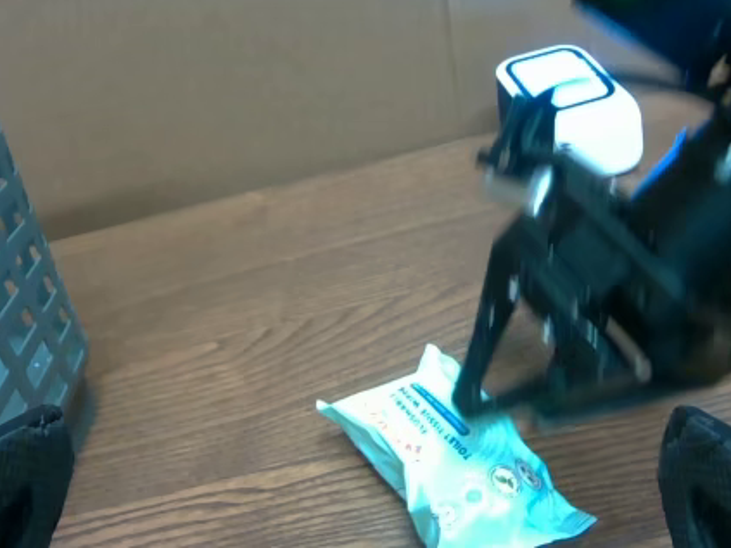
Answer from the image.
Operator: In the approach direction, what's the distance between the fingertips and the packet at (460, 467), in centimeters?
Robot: Approximately 10.1 cm.
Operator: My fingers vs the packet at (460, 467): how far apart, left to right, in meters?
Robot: Looks like 0.045 m to the right.
